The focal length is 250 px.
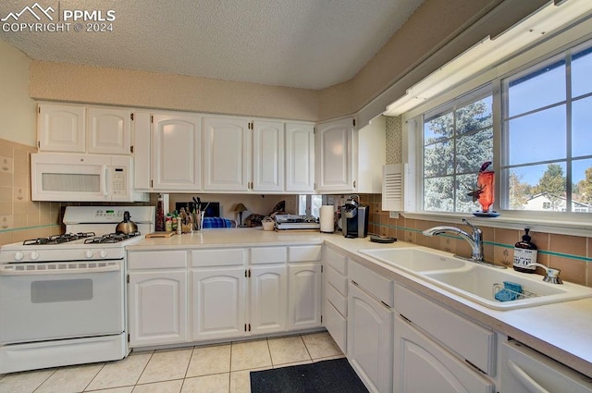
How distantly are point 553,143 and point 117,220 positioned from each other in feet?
10.2

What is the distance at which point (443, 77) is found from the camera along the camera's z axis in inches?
57.1

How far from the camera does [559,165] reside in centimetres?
115

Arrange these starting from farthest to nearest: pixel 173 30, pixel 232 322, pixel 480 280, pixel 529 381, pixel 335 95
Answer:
1. pixel 335 95
2. pixel 232 322
3. pixel 173 30
4. pixel 480 280
5. pixel 529 381

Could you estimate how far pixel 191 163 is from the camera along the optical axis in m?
2.35

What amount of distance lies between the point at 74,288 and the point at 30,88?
5.51ft

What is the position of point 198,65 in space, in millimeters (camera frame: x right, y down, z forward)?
(-843, -1135, 2139)

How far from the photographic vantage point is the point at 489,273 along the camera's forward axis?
4.04ft

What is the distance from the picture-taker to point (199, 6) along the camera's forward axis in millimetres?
1490

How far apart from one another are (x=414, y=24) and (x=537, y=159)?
1.02m

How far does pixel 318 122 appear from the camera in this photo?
8.54 ft

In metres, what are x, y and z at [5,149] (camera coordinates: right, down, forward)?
(-2.12, -0.34, 1.81)

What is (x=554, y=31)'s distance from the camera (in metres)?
1.09

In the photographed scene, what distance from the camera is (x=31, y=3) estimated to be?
148cm

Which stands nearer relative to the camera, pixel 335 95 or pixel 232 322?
pixel 232 322

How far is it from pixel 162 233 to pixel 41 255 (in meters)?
0.78

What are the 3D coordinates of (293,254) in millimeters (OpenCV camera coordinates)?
(-20, 502, 2131)

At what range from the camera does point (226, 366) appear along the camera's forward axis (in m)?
1.79

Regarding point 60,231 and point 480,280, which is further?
point 60,231

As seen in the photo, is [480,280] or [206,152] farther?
[206,152]

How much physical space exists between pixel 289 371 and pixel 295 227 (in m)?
1.29

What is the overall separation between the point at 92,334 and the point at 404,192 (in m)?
2.56

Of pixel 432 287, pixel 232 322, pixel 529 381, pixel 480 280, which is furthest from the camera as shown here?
pixel 232 322
